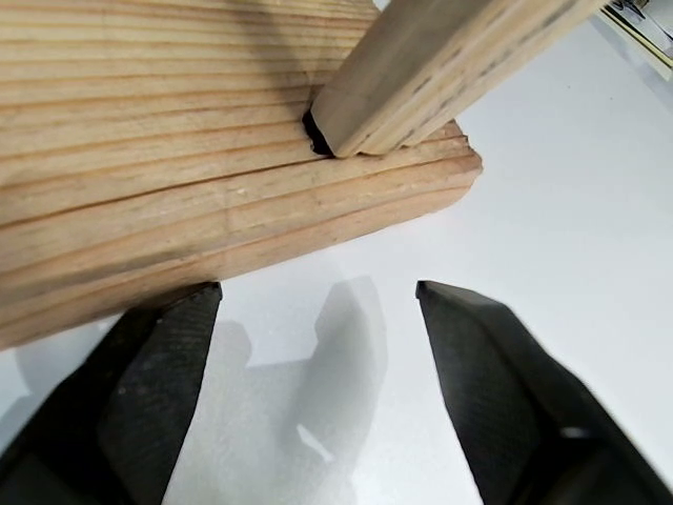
Identify the one closer to the camera: the spot at pixel [58, 187] or the spot at pixel [211, 317].
Answer:
The spot at pixel [58, 187].
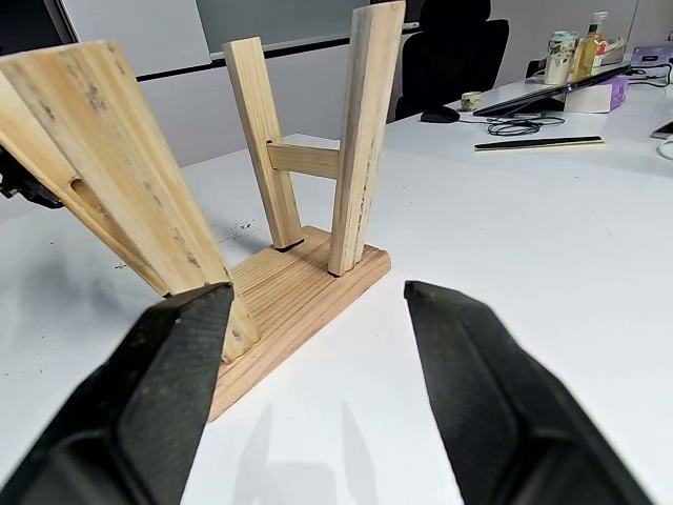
Identify the one closer to the camera: the spot at pixel [313, 284] or the spot at pixel [229, 289].
Answer:
The spot at pixel [229, 289].
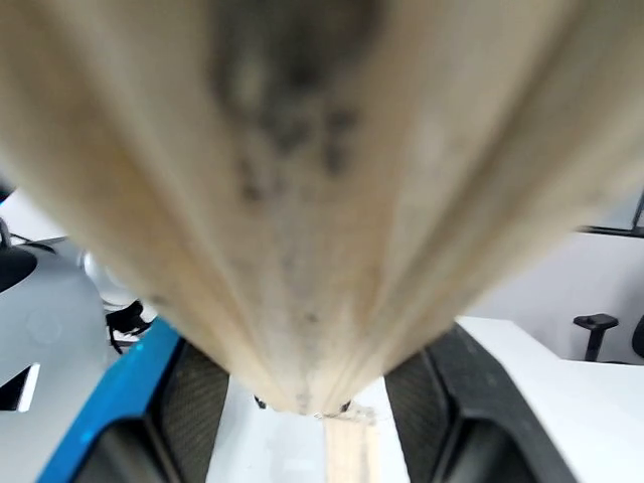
Identify the one closer to the camera: the spot at pixel [171, 335] or the spot at pixel [535, 56].
Answer:
The spot at pixel [535, 56].
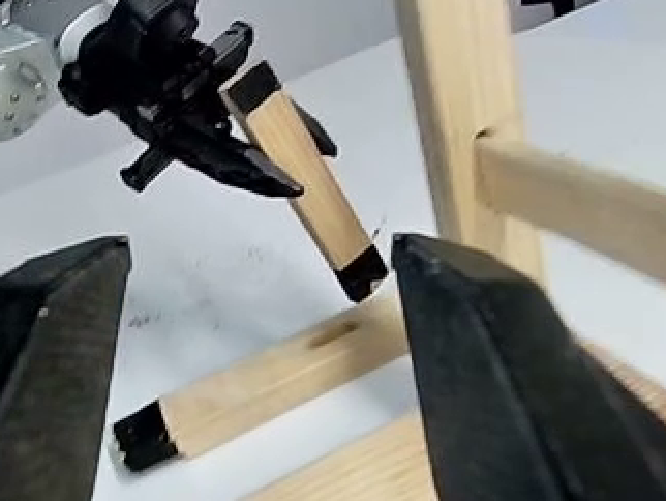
Identify the one closer to the camera: the spot at pixel [251, 410] or the spot at pixel [42, 263].
Answer:
The spot at pixel [42, 263].
